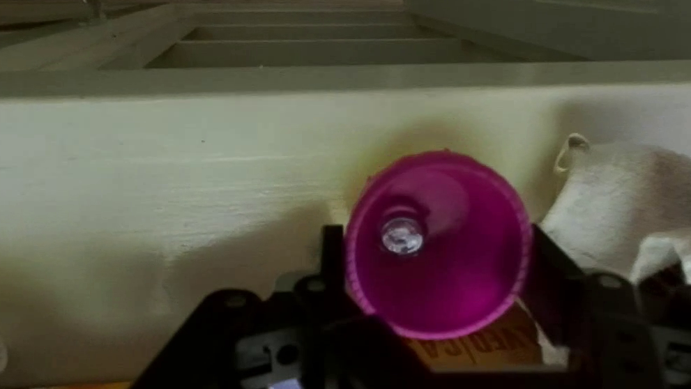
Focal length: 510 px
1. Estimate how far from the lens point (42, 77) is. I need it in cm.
22.1cm.
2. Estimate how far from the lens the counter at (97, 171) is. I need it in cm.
21.7cm.
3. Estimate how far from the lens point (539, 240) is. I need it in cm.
15.4cm.
